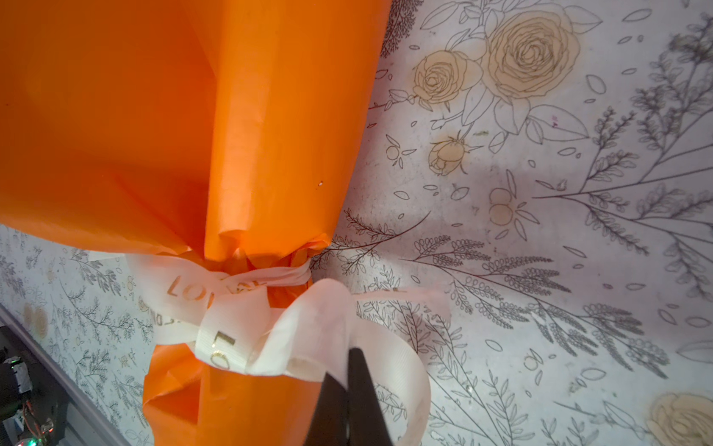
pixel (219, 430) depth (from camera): 125 mm.
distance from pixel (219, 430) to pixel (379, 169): 140 mm.
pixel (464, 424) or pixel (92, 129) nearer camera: Pixel (92, 129).
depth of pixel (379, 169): 167 mm.
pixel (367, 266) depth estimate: 174 mm.
